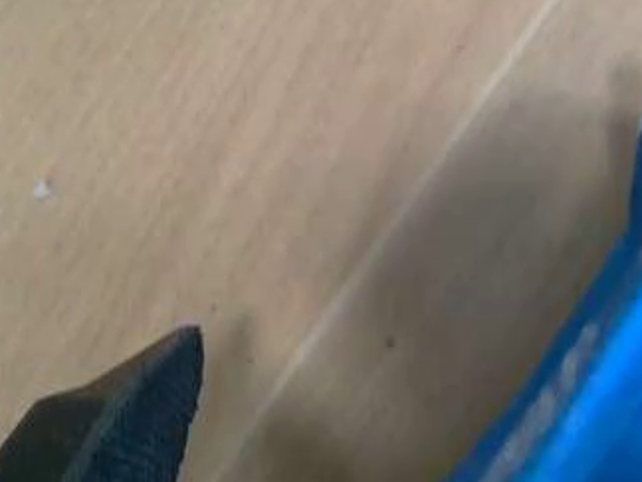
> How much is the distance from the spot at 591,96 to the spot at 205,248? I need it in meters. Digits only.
0.100
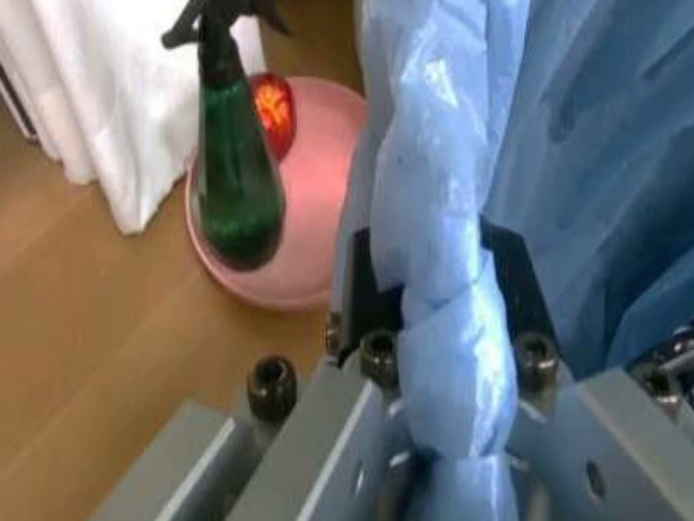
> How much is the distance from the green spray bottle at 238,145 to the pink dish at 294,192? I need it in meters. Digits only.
0.116
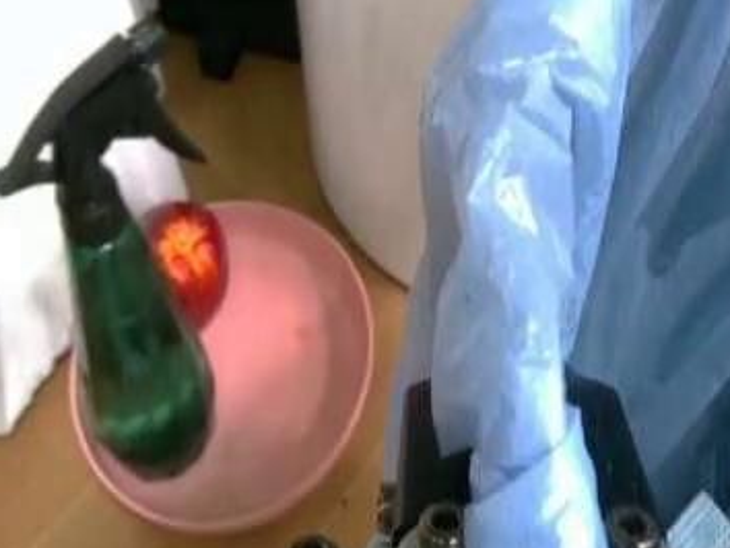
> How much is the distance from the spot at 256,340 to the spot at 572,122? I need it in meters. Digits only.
0.425
